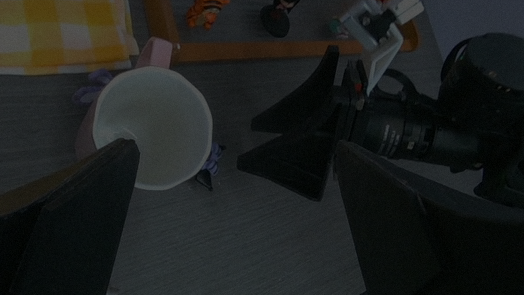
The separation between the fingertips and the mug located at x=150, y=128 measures 17.0cm.
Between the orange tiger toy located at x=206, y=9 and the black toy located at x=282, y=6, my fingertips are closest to the orange tiger toy.
